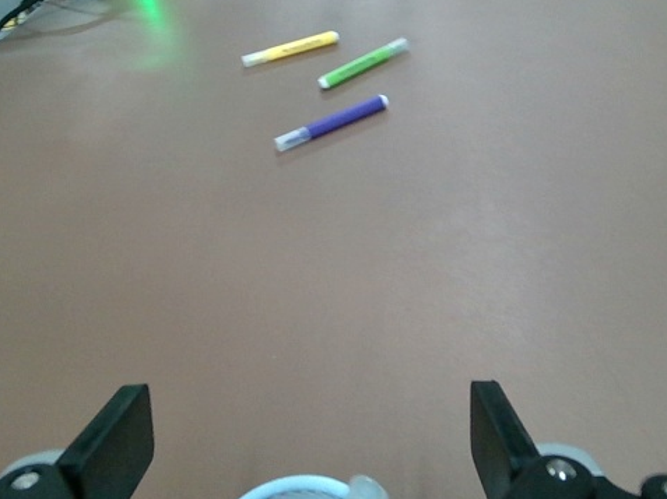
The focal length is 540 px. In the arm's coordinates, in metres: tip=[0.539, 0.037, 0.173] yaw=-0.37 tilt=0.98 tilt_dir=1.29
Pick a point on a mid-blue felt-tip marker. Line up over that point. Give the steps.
Mid-blue felt-tip marker: at (364, 498)
Where the gripper would land: (349, 496)
Gap right in the picture ≈ 0.006 m
Gap up in the picture ≈ -0.002 m
Picture right, in the arm's axes = (cos(yaw), sin(yaw)) = (cos(-0.37), sin(-0.37)) = (0.932, -0.362)
Picture up, in the arm's axes = (-sin(yaw), cos(yaw)) = (0.362, 0.932)
Move = gap right × picture right + gap up × picture up = 0.006 × (0.932, -0.362) + (-0.002) × (0.362, 0.932) = (0.005, -0.004) m
Target = tip + move = (0.539, 0.037) + (0.005, -0.004) = (0.544, 0.033) m
Length of the move = √(0.005² + (-0.004)²) = 0.006 m
Already lined up (within 0.02 m)? 0.006 < 0.02, so yes
